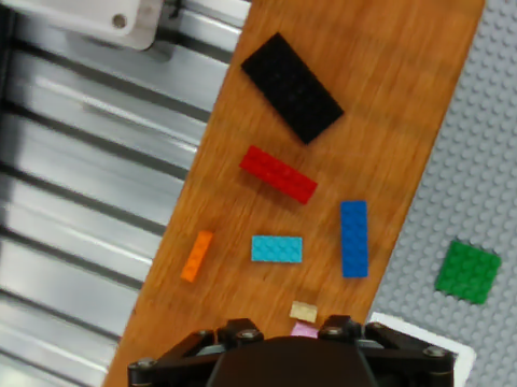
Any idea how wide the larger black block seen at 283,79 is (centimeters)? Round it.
3 cm

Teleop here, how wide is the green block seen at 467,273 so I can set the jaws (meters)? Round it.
0.03 m

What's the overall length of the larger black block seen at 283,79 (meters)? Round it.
0.06 m

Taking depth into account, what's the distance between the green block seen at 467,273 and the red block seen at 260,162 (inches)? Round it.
6 in

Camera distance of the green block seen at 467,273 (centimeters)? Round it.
32 cm

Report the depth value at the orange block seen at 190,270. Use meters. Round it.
0.32 m

